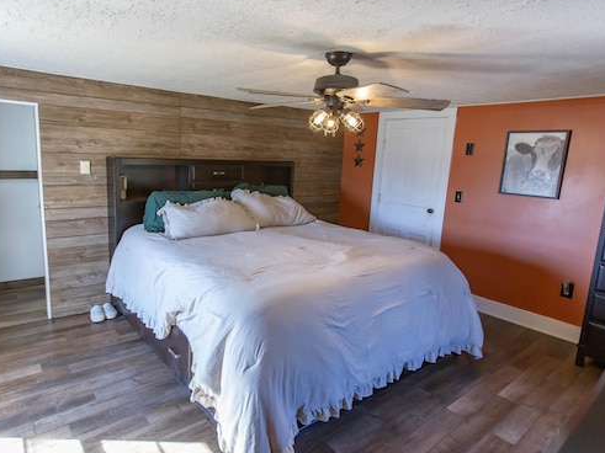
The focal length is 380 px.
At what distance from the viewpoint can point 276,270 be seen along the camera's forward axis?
2.31m

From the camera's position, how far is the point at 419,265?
2626mm

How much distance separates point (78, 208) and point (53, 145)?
556mm

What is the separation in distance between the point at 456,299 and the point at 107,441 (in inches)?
92.8

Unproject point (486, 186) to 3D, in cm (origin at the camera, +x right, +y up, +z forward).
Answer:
(183, 40, 391)

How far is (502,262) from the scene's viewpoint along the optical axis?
12.7ft

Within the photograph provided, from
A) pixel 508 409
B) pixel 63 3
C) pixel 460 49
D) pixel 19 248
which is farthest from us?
pixel 19 248

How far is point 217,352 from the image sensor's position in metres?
1.85

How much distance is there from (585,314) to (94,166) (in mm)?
4162

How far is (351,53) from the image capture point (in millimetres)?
2129

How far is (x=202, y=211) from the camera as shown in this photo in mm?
3195

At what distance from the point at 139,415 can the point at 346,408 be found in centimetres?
120

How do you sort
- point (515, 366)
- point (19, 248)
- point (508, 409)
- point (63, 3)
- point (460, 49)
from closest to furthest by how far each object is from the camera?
point (63, 3)
point (460, 49)
point (508, 409)
point (515, 366)
point (19, 248)

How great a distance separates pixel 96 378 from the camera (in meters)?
2.49

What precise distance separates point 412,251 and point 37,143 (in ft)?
10.0

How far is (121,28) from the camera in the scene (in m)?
1.83

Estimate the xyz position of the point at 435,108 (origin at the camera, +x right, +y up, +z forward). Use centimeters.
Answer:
(79, 71, 232)

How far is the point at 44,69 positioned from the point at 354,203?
146 inches

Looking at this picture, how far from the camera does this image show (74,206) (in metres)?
3.21

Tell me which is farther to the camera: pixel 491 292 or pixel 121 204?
pixel 491 292

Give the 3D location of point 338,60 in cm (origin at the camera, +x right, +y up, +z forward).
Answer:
(19, 92, 213)

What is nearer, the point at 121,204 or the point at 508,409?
the point at 508,409

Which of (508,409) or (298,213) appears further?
(298,213)
